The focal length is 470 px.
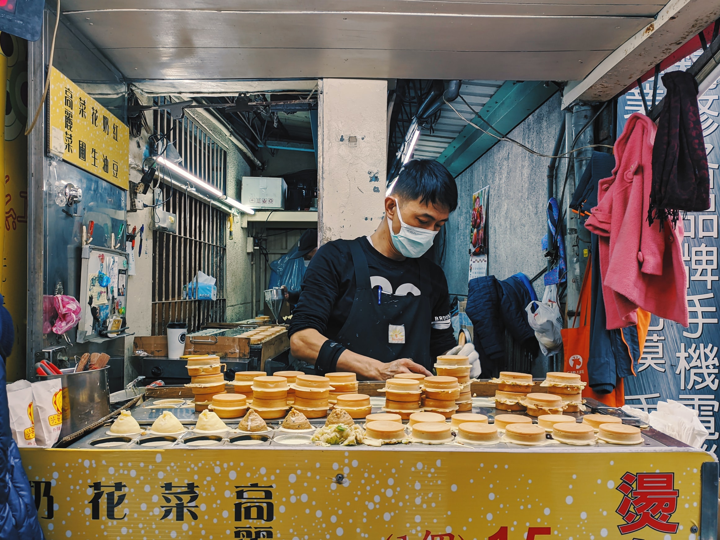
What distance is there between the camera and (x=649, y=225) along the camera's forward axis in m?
2.92

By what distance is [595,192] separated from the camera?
364 cm

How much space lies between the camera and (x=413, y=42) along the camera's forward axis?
333 cm

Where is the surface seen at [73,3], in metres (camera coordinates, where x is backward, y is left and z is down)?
(-2.83, 1.73, -1.61)

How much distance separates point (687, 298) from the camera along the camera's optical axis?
3895 millimetres

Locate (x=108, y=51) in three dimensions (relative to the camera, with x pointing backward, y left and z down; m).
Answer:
(-3.50, 1.88, -1.63)

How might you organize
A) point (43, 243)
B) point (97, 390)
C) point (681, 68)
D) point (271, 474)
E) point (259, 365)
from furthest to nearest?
point (259, 365) → point (681, 68) → point (43, 243) → point (97, 390) → point (271, 474)

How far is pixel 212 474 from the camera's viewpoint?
58.2 inches

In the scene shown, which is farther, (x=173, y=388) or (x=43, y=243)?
(x=43, y=243)

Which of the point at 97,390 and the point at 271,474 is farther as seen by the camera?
the point at 97,390

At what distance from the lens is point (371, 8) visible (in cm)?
290

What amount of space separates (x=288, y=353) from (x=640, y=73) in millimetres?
6661

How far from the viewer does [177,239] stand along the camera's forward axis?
633cm

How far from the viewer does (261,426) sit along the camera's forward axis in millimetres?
1744

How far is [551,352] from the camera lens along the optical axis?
4.20 m

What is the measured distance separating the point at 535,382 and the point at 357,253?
1.26 meters

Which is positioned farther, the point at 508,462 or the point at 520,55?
the point at 520,55

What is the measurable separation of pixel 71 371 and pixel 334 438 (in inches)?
67.6

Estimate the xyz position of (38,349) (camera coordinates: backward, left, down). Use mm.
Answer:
(-2714, 1861, 457)

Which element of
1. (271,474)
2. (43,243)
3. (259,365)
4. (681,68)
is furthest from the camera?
(259,365)

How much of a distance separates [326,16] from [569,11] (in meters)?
1.52

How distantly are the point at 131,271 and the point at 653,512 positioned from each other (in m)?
4.33

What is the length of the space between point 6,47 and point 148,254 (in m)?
2.77
